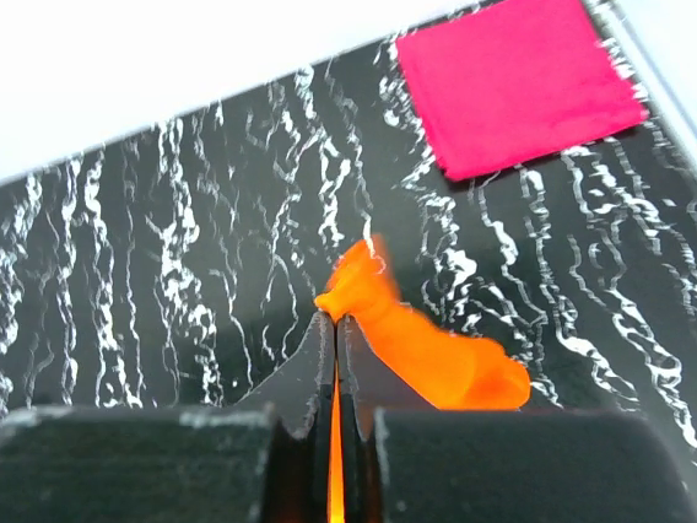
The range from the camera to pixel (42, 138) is 0.69 meters.
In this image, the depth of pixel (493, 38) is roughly 0.60 meters.
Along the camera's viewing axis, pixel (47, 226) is 0.69 meters out.
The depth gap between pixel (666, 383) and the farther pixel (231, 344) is 0.12 meters.
